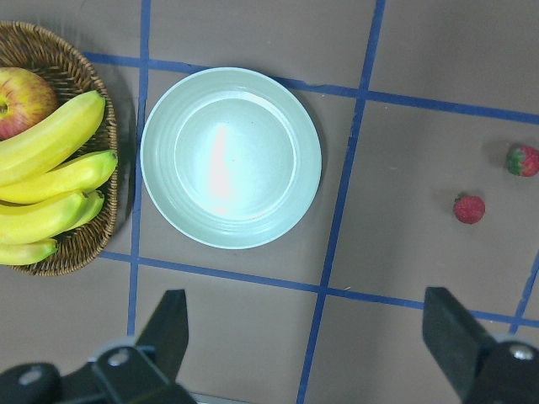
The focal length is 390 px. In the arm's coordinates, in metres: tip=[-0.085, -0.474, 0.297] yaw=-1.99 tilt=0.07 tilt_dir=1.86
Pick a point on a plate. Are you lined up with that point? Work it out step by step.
Plate: pixel (231, 157)
Going straight down, the gripper lands at: (306, 171)
Error right in the image ≈ -0.084 m
Error up in the image ≈ 0.014 m
Image right, in the arm's axes = (cos(yaw), sin(yaw)) = (cos(-1.99), sin(-1.99)) = (-0.407, -0.913)
Image up, in the arm's axes = (-sin(yaw), cos(yaw)) = (0.913, -0.407)
Move = error right × image right + error up × image up = -0.084 × (-0.407, -0.913) + 0.014 × (0.913, -0.407) = (0.047, 0.071) m
Goal = tip + move = (-0.085, -0.474) + (0.047, 0.071) = (-0.038, -0.403) m
Distance to move = √(0.047² + 0.071²) = 0.085 m
Lined up (within 0.02 m)? 0.085 ≥ 0.02, so no
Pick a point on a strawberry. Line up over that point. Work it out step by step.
Strawberry: pixel (468, 208)
Going straight down, the gripper lands at: (306, 171)
Error right in the image ≈ 0.174 m
Error up in the image ≈ -0.039 m
Image right, in the arm's axes = (cos(yaw), sin(yaw)) = (cos(-1.99), sin(-1.99)) = (-0.407, -0.913)
Image up, in the arm's axes = (-sin(yaw), cos(yaw)) = (0.913, -0.407)
Move = error right × image right + error up × image up = 0.174 × (-0.407, -0.913) + (-0.039) × (0.913, -0.407) = (-0.106, -0.143) m
Goal = tip + move = (-0.085, -0.474) + (-0.106, -0.143) = (-0.191, -0.617) m
Distance to move = √((-0.106)² + (-0.143)²) = 0.178 m
Lined up to begin with (within 0.02 m)? 0.178 ≥ 0.02, so no
